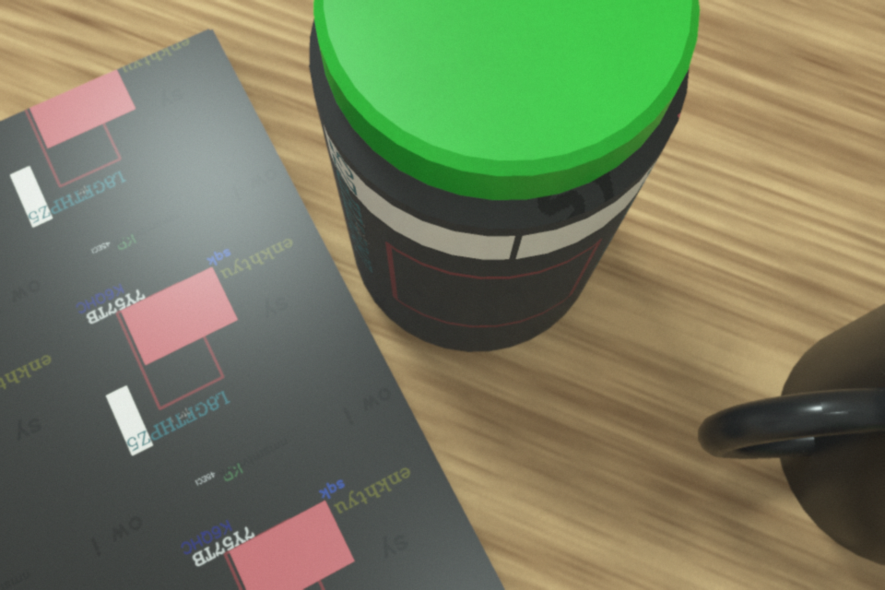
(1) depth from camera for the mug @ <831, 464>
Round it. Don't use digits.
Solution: twenty-four centimetres
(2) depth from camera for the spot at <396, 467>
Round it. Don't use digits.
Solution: twenty-six centimetres
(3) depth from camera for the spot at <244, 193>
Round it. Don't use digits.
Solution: twenty-nine centimetres
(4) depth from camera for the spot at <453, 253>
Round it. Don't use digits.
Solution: nineteen centimetres
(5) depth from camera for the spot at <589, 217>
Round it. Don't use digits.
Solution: eighteen centimetres
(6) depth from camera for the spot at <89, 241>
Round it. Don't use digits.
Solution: twenty-eight centimetres
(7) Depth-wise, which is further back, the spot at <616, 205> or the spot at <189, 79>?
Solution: the spot at <189, 79>
